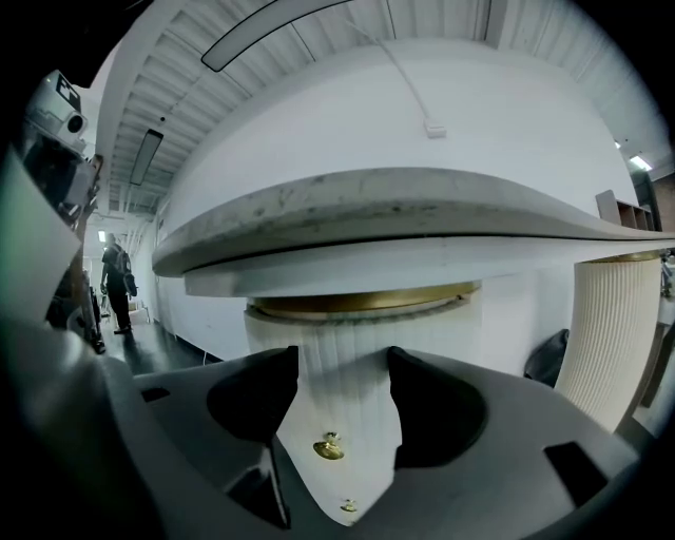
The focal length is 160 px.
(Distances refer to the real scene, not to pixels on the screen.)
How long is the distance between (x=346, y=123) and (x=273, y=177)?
1.634 ft

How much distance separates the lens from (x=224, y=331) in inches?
40.58

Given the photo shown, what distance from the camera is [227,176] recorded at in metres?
1.00

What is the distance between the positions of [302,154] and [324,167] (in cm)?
18.7

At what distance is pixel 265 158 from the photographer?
2.777 feet

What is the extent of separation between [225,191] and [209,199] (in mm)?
269

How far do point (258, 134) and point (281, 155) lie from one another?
1.348ft

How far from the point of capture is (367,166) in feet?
2.04

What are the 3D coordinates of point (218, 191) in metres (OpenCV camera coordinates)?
(-0.975, -0.638, 1.035)

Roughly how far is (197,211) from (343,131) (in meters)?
1.47

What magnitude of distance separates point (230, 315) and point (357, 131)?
1.37 meters

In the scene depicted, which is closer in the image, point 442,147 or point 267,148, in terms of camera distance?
point 442,147

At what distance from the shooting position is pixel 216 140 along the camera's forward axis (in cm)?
114.9

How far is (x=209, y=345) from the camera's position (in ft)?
3.78

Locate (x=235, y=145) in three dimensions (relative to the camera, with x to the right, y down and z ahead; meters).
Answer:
(-0.868, -1.051, 0.993)

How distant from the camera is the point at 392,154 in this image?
581 mm

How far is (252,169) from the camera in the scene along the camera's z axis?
88.7cm

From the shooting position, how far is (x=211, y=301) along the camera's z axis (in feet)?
3.51

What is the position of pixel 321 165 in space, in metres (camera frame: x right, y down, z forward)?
(-0.088, -0.518, 0.701)
